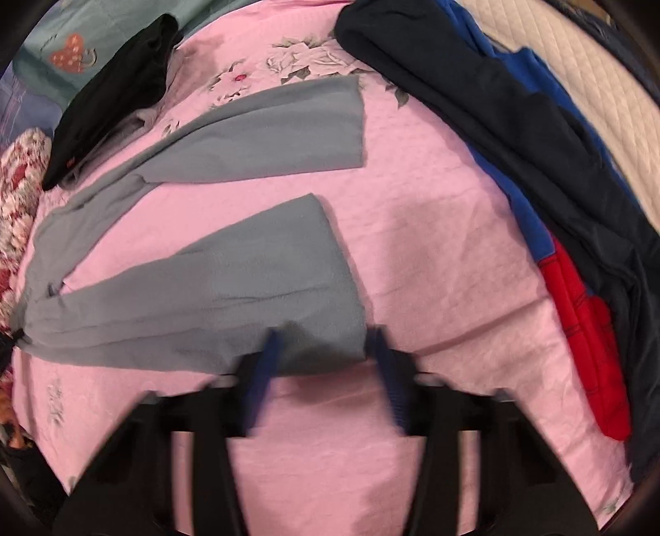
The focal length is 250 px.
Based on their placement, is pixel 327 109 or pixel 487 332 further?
pixel 327 109

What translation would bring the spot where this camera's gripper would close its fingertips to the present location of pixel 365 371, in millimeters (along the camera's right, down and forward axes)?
(18, 15, -11)

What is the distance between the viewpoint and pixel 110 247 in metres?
0.186

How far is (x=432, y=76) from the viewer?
0.520 feet

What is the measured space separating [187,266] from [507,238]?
0.207 meters

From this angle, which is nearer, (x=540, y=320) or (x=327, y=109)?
(x=540, y=320)

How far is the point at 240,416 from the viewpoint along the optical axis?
63 millimetres

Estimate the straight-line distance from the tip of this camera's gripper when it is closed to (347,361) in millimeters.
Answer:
17

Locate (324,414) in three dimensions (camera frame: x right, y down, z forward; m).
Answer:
(-0.001, 0.073, 0.113)

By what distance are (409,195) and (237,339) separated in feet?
0.439

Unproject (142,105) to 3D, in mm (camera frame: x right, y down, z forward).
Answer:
(-226, -201, 201)

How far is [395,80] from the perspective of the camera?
7.16 inches

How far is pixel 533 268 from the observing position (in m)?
0.123

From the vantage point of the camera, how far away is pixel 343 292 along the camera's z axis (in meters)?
0.127

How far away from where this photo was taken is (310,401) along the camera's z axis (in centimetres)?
11.6

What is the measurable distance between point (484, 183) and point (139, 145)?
1.225 ft

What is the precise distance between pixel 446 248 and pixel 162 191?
23.8cm

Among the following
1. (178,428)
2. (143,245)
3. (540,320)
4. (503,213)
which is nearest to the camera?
(178,428)

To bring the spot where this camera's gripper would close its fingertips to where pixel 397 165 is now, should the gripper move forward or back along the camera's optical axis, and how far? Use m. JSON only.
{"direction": "forward", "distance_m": 0.032}

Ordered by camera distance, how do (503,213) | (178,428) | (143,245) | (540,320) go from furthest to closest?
(143,245)
(503,213)
(540,320)
(178,428)

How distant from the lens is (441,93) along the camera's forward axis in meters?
0.159

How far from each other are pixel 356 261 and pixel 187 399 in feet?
0.355

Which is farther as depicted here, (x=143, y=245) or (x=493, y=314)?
(x=143, y=245)

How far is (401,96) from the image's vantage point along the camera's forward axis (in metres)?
0.184

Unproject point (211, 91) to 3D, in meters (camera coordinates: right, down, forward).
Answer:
(-0.141, -0.217, 0.230)

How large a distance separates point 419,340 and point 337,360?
1.70 inches

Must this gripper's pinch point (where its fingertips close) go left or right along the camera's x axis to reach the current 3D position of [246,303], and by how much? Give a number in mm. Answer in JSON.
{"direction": "left", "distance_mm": 45}
